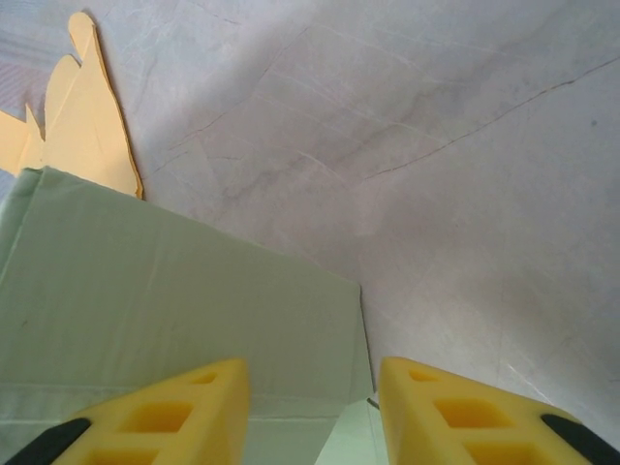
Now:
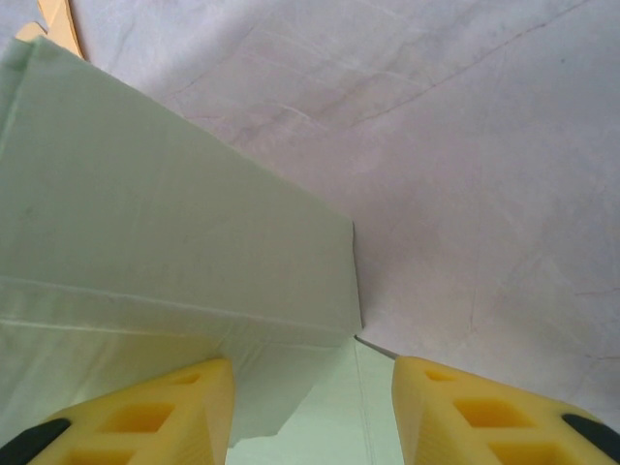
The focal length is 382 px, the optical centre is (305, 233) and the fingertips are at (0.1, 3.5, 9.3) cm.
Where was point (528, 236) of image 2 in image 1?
[556, 312]
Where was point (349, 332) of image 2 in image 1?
[359, 397]
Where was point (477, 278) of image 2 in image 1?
[501, 349]
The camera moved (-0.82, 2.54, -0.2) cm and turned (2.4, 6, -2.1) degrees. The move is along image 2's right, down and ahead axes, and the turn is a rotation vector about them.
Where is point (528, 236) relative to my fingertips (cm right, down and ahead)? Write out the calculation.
Match in image 1: (556, 312)
Lens distortion: small
Corrected for the turn = (556, 312) rotated by (-2.4, -6, 2.1) degrees = (501, 332)
Disparity in y = 332 - 236 = 96 px
Pixels from centre = 332 - 233 = 99 px
Depth = (focal length * move down - pixels from centre * move ahead) / disparity = (382 * 2.54 - 99 * (-0.2)) / 96 = (970.28 - (-19.8)) / 96 = 990.08 / 96 = 10.3 cm
Right of the camera = (x - centre x) * depth / focal length = (528 - 305) * 10.3 / 382 = 6.0 cm
Down from the camera = (y - centre y) * depth / focal length = (236 - 233) * 10.3 / 382 = 0.1 cm
Offset = (right, down, depth) - fingertips = (6.0, 0.1, 10.3) - (0.1, 3.5, 9.3) = (5.9, -3.4, 1.0) cm
Between the fingers? no
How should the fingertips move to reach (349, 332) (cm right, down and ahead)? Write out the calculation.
Match in image 1: (359, 397)
Lens distortion: small
Corrected for the turn = (359, 397) rotated by (-2.4, -6, 2.1) degrees = (313, 416)
Disparity in y = 416 - 332 = 84 px
Pixels from centre = 416 - 233 = 183 px
Depth = (focal length * move down - pixels from centre * move ahead) / disparity = (382 * 2.54 - 183 * (-0.2)) / 84 = (970.28 - (-36.6)) / 84 = 1006.88 / 84 = 12.0 cm
Right of the camera = (x - centre x) * depth / focal length = (349 - 305) * 12.0 / 382 = 1.4 cm
Down from the camera = (y - centre y) * depth / focal length = (332 - 233) * 12.0 / 382 = 3.1 cm
Offset = (right, down, depth) - fingertips = (1.4, 3.1, 12.0) - (0.1, 3.5, 9.3) = (1.3, -0.4, 2.7) cm
Between the fingers? no
